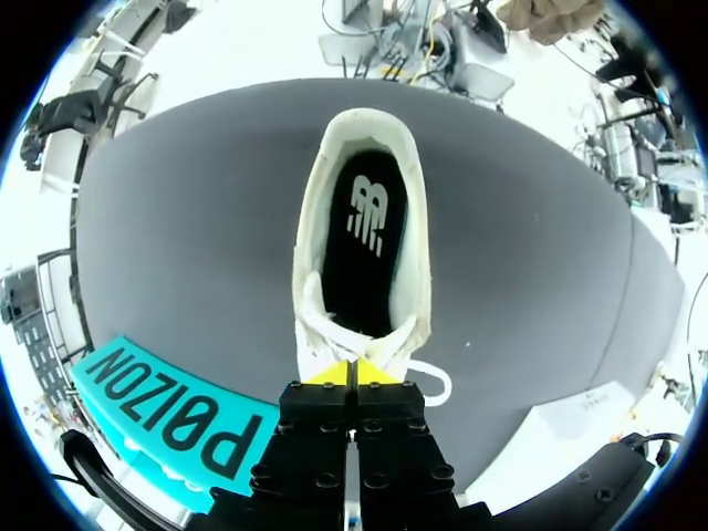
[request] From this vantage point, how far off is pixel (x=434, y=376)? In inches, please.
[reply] 9.5
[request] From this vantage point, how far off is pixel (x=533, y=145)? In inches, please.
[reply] 7.3
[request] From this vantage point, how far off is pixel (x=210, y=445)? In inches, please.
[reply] 6.5
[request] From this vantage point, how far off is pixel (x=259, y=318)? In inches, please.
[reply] 9.4
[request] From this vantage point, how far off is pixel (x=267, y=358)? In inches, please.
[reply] 9.7
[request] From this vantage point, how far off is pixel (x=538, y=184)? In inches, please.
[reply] 7.7
